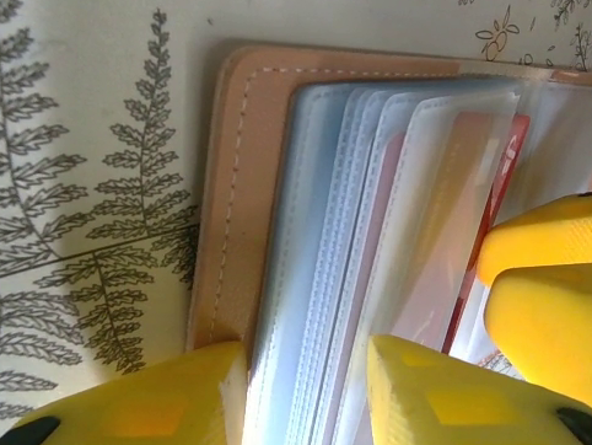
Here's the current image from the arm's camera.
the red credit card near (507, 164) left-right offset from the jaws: Right 5.0cm
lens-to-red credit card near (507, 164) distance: 11.8cm
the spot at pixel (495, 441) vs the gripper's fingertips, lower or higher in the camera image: Lower
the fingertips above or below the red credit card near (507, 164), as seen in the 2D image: Below
